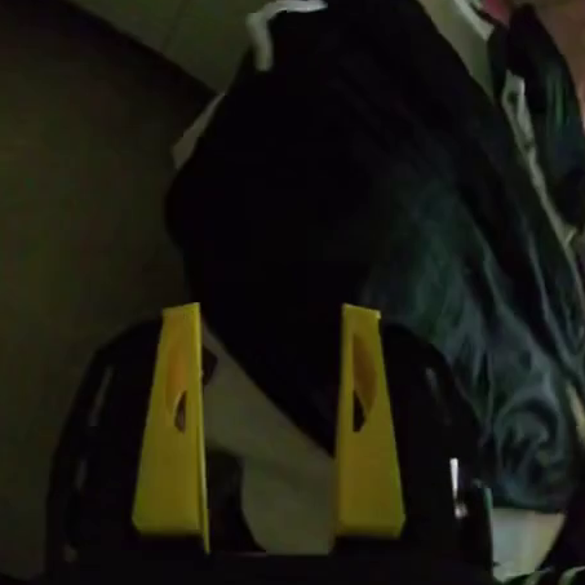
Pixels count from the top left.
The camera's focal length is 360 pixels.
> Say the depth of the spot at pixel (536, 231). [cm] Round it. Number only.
69
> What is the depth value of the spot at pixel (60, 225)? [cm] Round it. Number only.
105
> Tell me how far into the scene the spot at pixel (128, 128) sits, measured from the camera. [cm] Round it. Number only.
122
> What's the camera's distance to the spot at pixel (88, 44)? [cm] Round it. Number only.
114
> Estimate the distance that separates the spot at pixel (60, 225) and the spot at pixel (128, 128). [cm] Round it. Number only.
46
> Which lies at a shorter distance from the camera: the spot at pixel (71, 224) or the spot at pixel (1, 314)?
spot at pixel (1, 314)
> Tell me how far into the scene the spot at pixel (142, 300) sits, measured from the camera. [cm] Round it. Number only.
116
